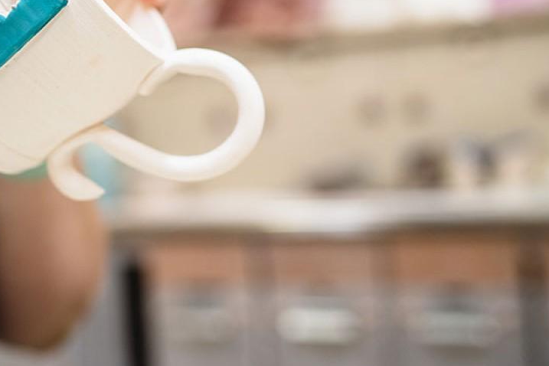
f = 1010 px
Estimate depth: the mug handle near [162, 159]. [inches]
17.3 in.

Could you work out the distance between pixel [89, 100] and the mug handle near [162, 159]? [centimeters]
4.3 cm.

